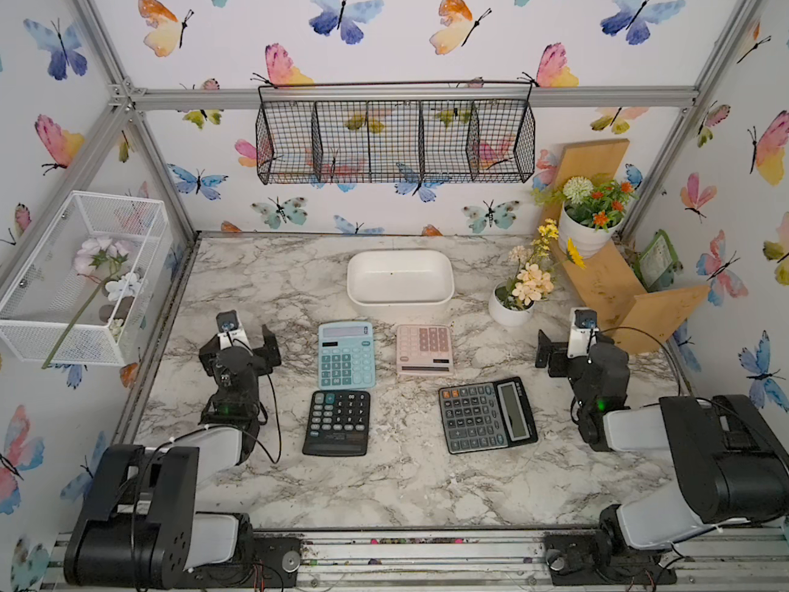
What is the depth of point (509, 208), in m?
1.190
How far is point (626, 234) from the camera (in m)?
1.246
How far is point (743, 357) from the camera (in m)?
0.868
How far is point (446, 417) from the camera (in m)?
0.906
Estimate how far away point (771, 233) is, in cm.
79.0
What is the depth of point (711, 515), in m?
0.453
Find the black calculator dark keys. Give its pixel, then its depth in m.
(336, 422), 0.884 m
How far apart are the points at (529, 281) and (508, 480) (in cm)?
37.7
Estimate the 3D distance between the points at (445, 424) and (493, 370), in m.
0.166
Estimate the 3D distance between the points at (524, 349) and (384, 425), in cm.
35.5
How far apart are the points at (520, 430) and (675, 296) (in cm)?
37.8
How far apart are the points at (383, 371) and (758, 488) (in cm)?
64.6
